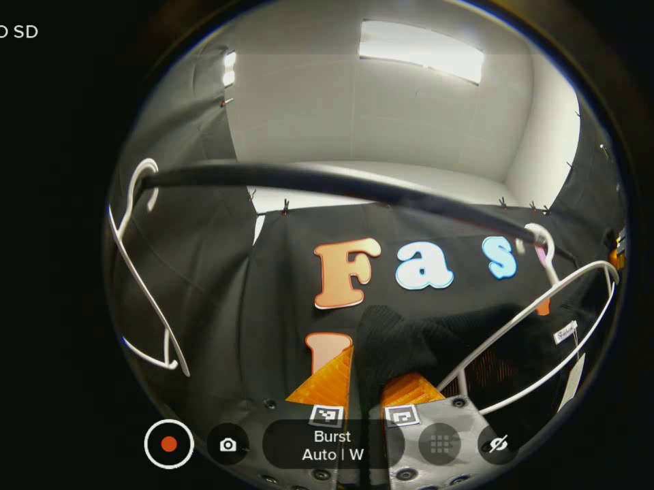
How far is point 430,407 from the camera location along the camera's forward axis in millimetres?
59

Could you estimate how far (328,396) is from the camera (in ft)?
0.271

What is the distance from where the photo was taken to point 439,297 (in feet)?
2.121

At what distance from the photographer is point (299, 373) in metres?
0.547

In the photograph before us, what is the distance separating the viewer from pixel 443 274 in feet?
2.309

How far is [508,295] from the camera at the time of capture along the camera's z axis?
0.566 metres
